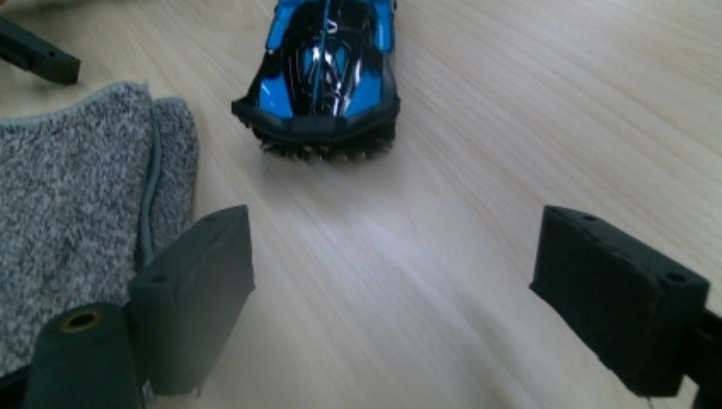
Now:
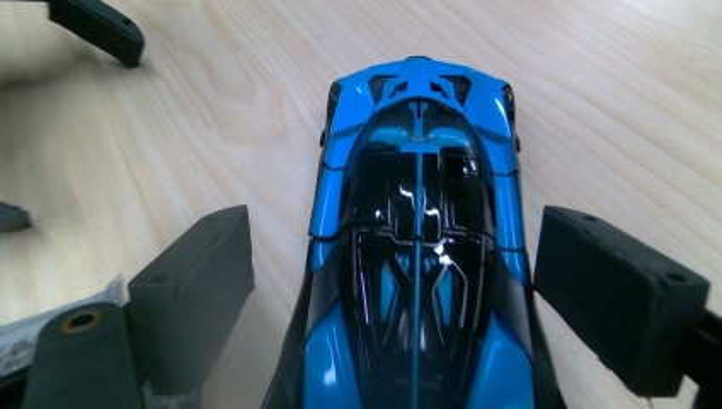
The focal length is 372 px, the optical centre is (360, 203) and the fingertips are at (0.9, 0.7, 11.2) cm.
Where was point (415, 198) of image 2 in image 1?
[323, 11]
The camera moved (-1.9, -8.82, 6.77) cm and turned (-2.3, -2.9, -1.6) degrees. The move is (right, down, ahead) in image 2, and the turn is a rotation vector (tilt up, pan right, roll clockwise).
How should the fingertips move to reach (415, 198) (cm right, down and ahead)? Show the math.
Match in image 1: (323, 11)
Lens distortion: small
Without the rotation = (323, 11) rotated by (2.3, 2.9, 1.6) degrees = (347, -8)
Shift in y = -8 - 198 = -206 px
Pixels from centre = -8 - 203 = -211 px
Depth = (focal length * move down - pixels from centre * move ahead) / shift = (372 * (-8.82) - (-211) * 6.77) / (-206) = (-3281.04 - (-1428.47)) / (-206) = -1852.57 / (-206) = 9.0 cm
Right of the camera = (x - centre x) * depth / focal length = (415 - 360) * 9.0 / 372 = 1.3 cm
Down from the camera = (y - centre y) * depth / focal length = (198 - 203) * 9.0 / 372 = -0.1 cm
From the fingertips = (right, down, depth) - fingertips = (1.3, -0.1, 9.0) - (0.9, 0.7, 11.2) = (0.4, -0.8, -2.2) cm
Between the fingers? maybe
